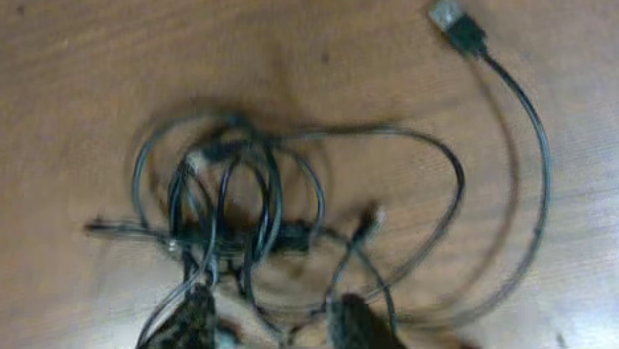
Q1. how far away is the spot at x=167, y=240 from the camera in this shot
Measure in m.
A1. 0.265 m

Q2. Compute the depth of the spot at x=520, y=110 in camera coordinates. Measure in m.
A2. 0.231 m

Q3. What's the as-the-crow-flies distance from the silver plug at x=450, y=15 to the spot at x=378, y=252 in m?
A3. 0.136 m

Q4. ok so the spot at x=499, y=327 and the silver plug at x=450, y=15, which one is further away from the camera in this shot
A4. The spot at x=499, y=327

